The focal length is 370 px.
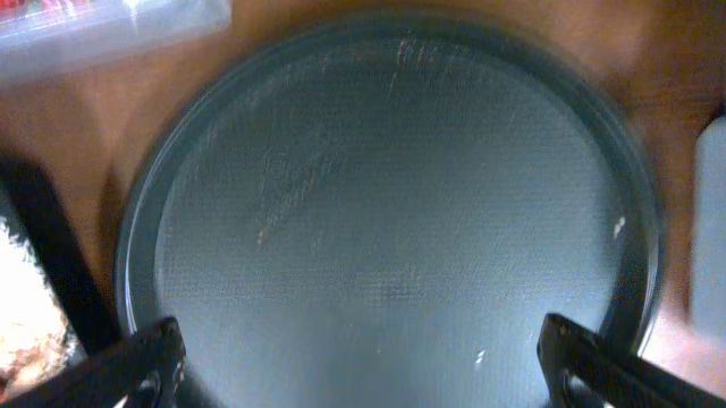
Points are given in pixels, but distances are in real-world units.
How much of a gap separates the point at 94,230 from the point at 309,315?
0.15 meters

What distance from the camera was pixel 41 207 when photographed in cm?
23.6

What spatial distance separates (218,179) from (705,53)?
0.32 metres

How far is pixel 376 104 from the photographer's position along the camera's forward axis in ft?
0.75

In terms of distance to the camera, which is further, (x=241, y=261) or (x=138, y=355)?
(x=241, y=261)

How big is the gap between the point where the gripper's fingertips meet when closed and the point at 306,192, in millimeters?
156

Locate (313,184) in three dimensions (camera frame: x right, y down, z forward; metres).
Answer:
(-0.033, -0.013, 0.240)

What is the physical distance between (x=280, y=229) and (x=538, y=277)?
0.18 m

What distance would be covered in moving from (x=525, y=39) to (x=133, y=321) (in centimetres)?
31.2

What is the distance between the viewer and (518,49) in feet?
0.74

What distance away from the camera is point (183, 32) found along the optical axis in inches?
8.50

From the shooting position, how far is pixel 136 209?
23.1 centimetres

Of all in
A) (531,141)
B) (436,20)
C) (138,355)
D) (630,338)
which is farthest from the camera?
(630,338)

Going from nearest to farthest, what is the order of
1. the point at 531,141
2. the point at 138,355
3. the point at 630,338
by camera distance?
the point at 138,355
the point at 531,141
the point at 630,338

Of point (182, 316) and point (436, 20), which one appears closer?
point (436, 20)

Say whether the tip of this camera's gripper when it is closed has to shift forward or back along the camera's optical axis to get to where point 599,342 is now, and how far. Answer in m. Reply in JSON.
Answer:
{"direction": "back", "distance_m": 0.020}

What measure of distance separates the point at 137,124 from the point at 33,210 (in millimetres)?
91

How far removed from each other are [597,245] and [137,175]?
0.31 m

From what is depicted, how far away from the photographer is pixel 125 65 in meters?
0.22

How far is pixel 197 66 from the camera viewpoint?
0.22m

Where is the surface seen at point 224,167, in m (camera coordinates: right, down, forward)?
(-0.089, -0.024, 0.234)

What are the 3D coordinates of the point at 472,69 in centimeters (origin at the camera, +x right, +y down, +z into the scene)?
(6.7, -8.4, 22.7)

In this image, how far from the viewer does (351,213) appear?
0.805 ft

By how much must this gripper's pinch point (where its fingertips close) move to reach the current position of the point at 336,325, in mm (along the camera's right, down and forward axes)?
(-19, 53, 169)

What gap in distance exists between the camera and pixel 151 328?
0.08 m

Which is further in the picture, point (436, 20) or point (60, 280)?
point (60, 280)

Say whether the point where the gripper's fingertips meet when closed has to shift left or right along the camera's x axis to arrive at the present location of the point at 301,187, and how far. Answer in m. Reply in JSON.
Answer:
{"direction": "left", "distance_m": 0.040}
